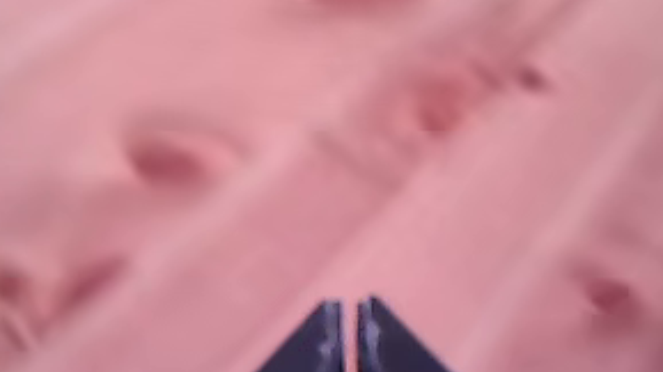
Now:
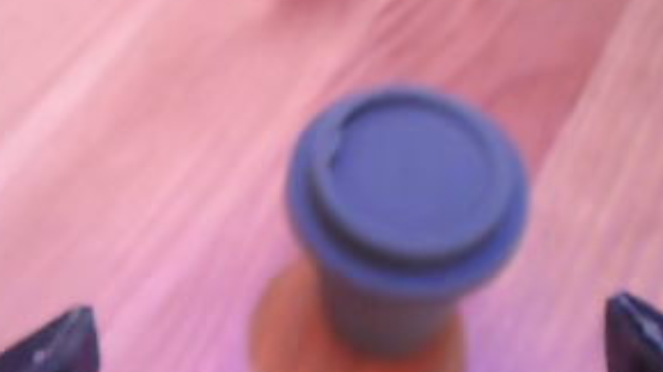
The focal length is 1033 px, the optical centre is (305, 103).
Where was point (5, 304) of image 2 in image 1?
out of view
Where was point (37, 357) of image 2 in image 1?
on the gripper
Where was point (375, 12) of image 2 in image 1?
[654, 334]
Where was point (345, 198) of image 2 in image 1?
out of view
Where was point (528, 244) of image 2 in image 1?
out of view
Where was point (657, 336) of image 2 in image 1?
on the gripper
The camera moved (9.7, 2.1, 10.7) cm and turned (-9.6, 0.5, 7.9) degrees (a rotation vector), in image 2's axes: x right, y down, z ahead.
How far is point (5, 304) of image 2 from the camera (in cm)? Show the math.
Same point in image 1: out of view, so can't triangulate
Depth ~ 18.0 cm
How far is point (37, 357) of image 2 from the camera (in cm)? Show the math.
Same point in image 1: it moves with the camera, so can't triangulate
Depth ~ 11.2 cm
